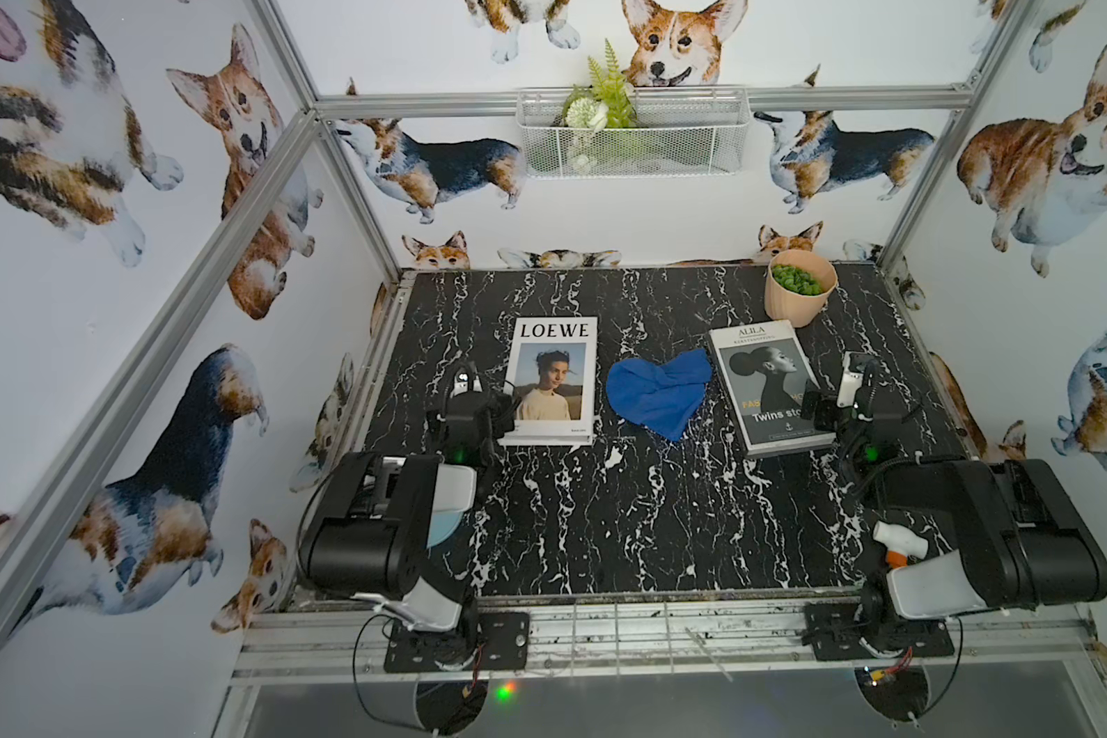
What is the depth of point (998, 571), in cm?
45.1
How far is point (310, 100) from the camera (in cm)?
91.3
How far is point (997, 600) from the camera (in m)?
0.454
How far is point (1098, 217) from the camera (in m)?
0.737
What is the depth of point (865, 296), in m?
1.193
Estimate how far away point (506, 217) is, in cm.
116.4
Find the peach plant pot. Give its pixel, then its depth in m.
(799, 284), 1.057 m
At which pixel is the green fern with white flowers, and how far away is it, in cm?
(606, 104), 83.1 cm
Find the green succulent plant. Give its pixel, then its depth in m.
(796, 279), 1.062 m
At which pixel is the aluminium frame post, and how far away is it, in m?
(968, 94), 0.936 m
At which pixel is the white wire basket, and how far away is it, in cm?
(706, 129), 85.6 cm
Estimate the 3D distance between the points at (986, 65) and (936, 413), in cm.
63.1
